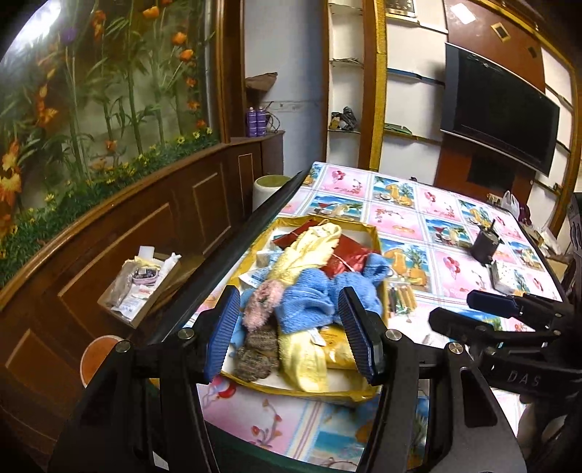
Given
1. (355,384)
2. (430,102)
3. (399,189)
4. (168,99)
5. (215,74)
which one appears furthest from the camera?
(430,102)

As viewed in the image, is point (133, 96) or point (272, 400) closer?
point (272, 400)

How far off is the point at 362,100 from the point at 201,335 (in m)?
1.649

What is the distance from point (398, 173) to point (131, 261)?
177.5 centimetres

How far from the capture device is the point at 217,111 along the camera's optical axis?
1.169 meters

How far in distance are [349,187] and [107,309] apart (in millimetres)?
832

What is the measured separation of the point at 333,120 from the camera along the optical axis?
1389 millimetres

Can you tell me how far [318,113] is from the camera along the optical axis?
153.9cm

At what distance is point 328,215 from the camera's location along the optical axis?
0.490 m

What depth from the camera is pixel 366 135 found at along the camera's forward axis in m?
1.415

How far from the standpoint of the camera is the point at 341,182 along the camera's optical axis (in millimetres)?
615

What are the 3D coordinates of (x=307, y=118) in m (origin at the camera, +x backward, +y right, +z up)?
(-1.590, 0.155, 0.943)

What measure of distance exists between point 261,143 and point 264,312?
1.431 meters

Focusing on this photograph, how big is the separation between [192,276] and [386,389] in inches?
13.47

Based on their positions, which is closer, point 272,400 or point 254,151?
point 272,400

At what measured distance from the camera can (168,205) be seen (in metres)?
0.955

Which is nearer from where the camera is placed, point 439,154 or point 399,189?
point 399,189

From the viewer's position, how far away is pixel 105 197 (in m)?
0.643

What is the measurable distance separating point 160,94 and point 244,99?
652 millimetres

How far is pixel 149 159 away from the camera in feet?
2.740

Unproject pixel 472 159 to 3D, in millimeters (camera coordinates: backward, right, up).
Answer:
(-1218, 1423, 607)

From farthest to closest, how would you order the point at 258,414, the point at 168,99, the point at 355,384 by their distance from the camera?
the point at 168,99 > the point at 355,384 > the point at 258,414

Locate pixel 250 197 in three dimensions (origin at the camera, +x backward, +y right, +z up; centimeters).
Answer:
(-159.4, -27.2, 29.4)
